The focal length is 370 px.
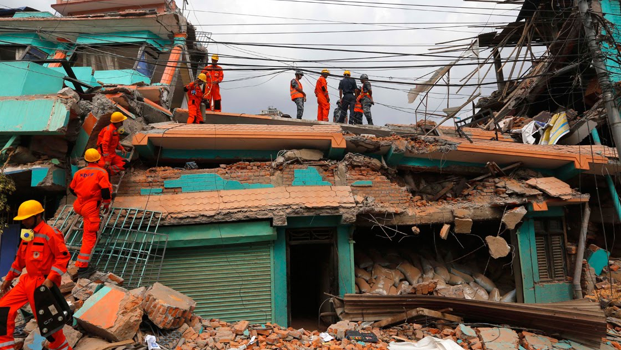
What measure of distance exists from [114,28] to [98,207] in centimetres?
936

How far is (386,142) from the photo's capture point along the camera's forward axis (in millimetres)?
8337

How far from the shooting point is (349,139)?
820 cm

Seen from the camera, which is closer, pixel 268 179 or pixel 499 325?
pixel 499 325

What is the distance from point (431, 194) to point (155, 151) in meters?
6.55

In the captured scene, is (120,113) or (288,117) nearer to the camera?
(120,113)

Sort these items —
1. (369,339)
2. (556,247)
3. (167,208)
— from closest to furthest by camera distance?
(369,339)
(167,208)
(556,247)

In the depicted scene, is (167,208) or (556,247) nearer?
(167,208)

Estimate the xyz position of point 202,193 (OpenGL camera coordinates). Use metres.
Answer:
(-2.19, -0.37, -7.32)

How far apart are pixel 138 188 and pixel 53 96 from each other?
2735mm

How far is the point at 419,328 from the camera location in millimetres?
6261

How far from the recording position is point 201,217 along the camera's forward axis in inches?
270

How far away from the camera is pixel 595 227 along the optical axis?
10.5 m

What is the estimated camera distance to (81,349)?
14.3 ft

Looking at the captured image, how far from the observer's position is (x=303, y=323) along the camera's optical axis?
28.0 feet

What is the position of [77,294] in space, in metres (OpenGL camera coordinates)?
(-3.32, -1.70, -5.05)

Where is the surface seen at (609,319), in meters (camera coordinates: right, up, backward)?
(5.91, -2.85, -7.53)

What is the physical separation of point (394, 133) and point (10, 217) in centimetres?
904

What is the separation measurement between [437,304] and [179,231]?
489 centimetres

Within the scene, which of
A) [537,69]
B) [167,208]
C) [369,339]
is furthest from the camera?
[537,69]

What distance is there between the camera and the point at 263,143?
806cm

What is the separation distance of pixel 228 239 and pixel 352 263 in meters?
2.57

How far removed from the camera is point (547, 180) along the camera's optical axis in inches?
338
